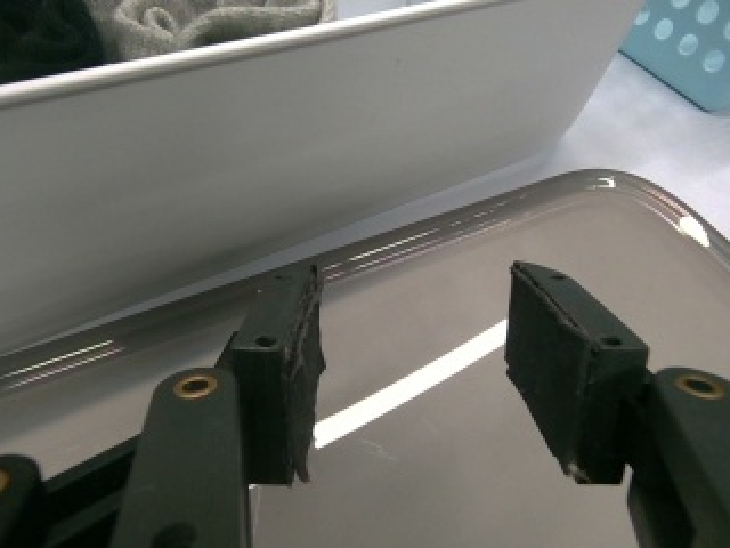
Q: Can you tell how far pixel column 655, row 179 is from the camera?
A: It's roughly 8.2 inches from the lens.
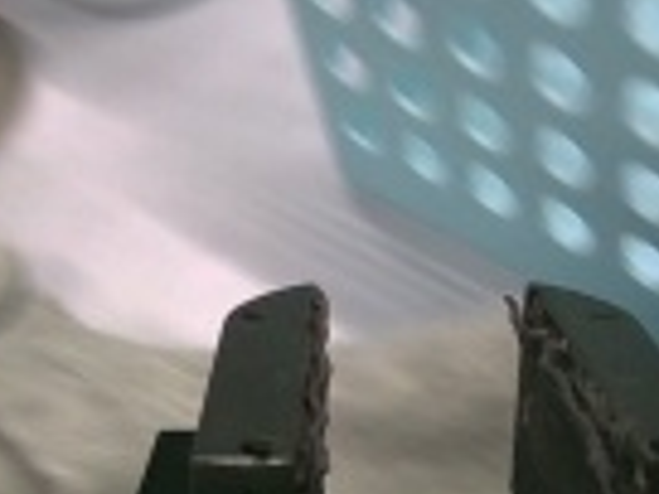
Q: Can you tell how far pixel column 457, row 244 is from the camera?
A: It's roughly 7.9 inches from the lens.
